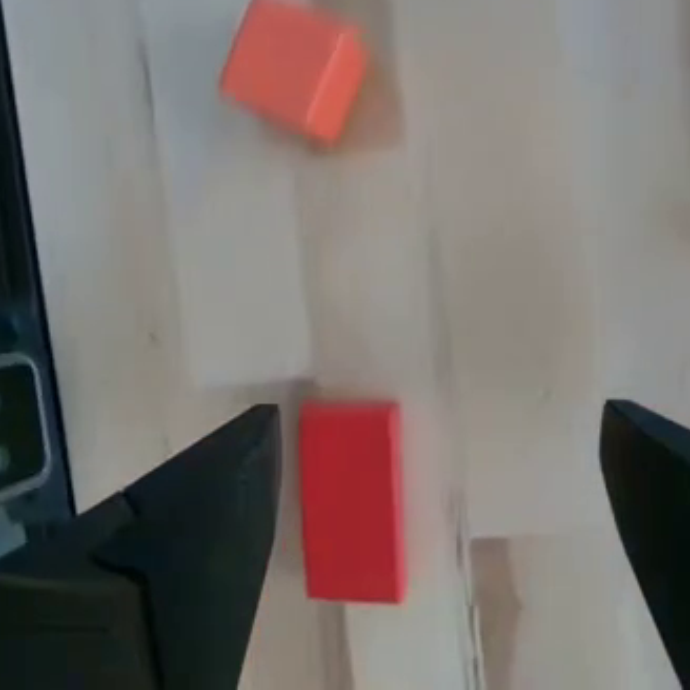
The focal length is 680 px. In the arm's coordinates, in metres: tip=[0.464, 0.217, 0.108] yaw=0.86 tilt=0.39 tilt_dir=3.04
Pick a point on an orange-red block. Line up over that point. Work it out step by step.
Orange-red block: pixel (293, 72)
Going straight down, the gripper lands at: (494, 360)
Offset right in the picture: about -0.056 m
Offset up in the picture: about 0.084 m
Picture right, in the arm's axes = (cos(yaw), sin(yaw)) = (cos(0.86), sin(0.86)) = (0.652, 0.758)
Picture up, in the arm's axes = (-sin(yaw), cos(yaw)) = (-0.758, 0.652)
Move = offset right * picture right + offset up * picture up = -0.056 * (0.652, 0.758) + 0.084 * (-0.758, 0.652) = (-0.100, 0.012) m
Goal = tip + move = (0.464, 0.217) + (-0.100, 0.012) = (0.364, 0.229) m
Distance to move = sqrt((-0.100)^2 + 0.012^2) = 0.101 m
Lined up to begin with (within 0.02 m)? 0.101 >= 0.02, so no
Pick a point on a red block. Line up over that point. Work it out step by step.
Red block: pixel (350, 430)
Going straight down, the gripper lands at: (494, 360)
Offset right in the picture: about -0.043 m
Offset up in the picture: about -0.022 m
Picture right, in the arm's axes = (cos(yaw), sin(yaw)) = (cos(0.86), sin(0.86)) = (0.652, 0.758)
Picture up, in the arm's axes = (-sin(yaw), cos(yaw)) = (-0.758, 0.652)
Move = offset right * picture right + offset up * picture up = -0.043 * (0.652, 0.758) + (-0.022) * (-0.758, 0.652) = (-0.011, -0.047) m
Goal = tip + move = (0.464, 0.217) + (-0.011, -0.047) = (0.453, 0.170) m
Distance to move = sqrt((-0.011)^2 + (-0.047)^2) = 0.048 m
Lined up to begin with (within 0.02 m)? 0.048 >= 0.02, so no
